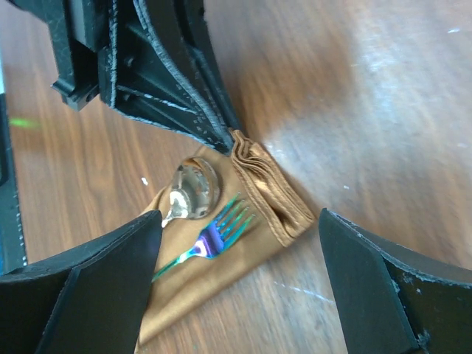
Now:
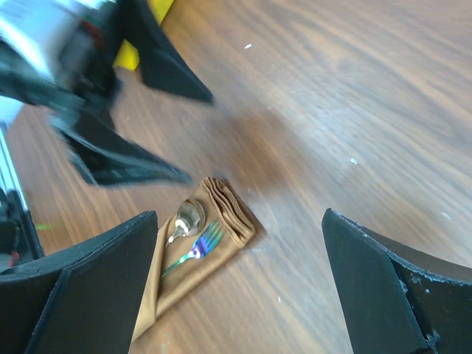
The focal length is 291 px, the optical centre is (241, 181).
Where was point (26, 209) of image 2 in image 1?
[2, 92]
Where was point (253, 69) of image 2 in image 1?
out of view
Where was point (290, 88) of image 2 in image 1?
out of view
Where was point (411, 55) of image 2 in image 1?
out of view
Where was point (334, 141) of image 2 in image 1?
out of view
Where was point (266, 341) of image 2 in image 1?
out of view
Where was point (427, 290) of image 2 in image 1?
on the gripper
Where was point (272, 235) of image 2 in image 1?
hidden
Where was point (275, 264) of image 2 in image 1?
hidden
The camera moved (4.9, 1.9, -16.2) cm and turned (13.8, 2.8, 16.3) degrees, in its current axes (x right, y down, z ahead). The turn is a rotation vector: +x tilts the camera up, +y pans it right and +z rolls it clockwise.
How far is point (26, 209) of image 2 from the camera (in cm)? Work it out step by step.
Match in image 1: (2, 92)
Lens distortion: small
Without the rotation = (2, 92) rotated by (-13.8, -2.8, -16.3) degrees = (-25, 235)
Parallax in x = -25 - 26 = -51 px
Pixels from centre = -25 - 241 = -266 px
Depth = (focal length * move right - pixels from centre * move ahead) / parallax = (291 * 4.9 - (-266) * (-16.2)) / (-51) = (1425.9 - 4309.2) / (-51) = -2883.3 / (-51) = 56.5 cm
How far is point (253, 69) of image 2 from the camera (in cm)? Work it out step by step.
Match in image 1: out of view, so can't triangulate
Depth: about 34.2 cm
